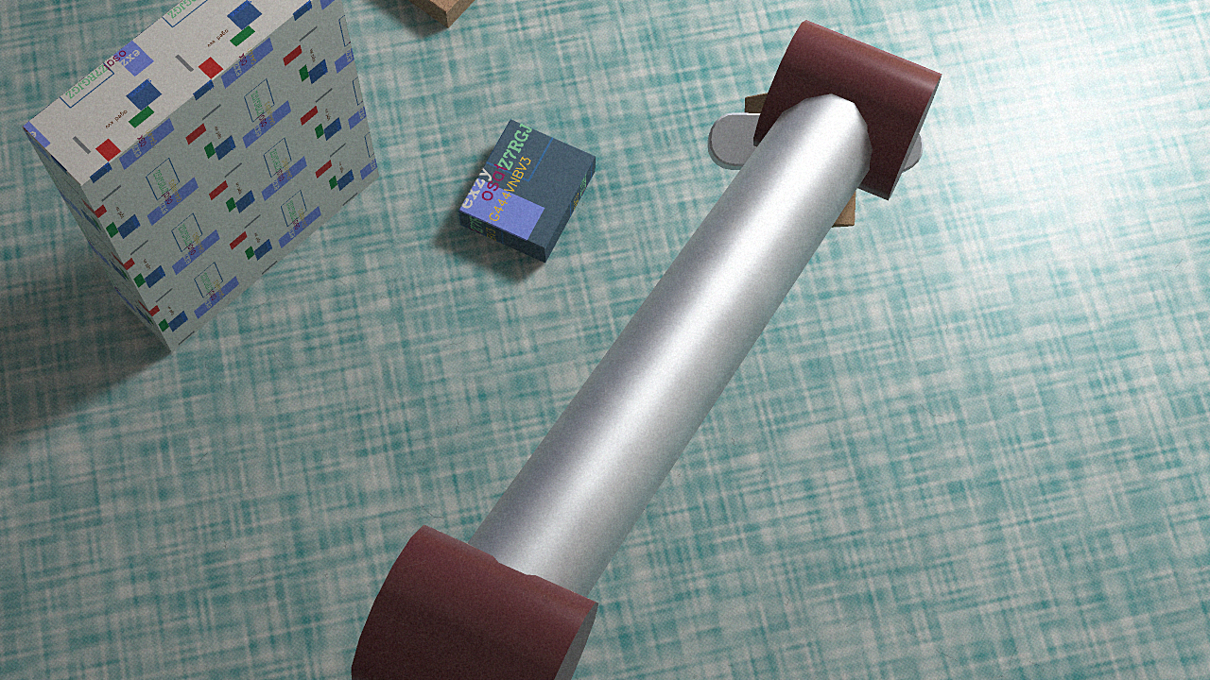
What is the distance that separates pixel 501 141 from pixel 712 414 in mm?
256

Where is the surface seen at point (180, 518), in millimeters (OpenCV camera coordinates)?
(-295, 125, 1316)

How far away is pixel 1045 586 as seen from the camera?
130.8cm

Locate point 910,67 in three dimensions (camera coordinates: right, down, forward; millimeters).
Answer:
(132, -117, 815)

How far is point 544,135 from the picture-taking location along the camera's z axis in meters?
1.40

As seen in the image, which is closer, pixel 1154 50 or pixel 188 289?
pixel 188 289

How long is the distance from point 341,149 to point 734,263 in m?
0.65

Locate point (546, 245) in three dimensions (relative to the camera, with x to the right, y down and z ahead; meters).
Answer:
(-0.042, -0.069, 1.369)

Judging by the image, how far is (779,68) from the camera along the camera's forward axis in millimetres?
809

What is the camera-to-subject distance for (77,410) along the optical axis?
134.4 centimetres

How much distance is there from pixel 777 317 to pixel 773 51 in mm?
222

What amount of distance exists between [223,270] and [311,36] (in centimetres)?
21.7

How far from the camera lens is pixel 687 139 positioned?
1.43 m

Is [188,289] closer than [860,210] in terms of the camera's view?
Yes

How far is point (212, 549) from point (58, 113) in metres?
0.34

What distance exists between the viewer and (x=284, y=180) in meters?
1.30

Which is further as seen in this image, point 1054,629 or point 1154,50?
point 1154,50

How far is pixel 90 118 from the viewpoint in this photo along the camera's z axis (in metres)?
1.12

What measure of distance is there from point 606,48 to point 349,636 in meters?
0.49

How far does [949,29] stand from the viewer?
146.9 centimetres

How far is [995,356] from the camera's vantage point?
1370mm
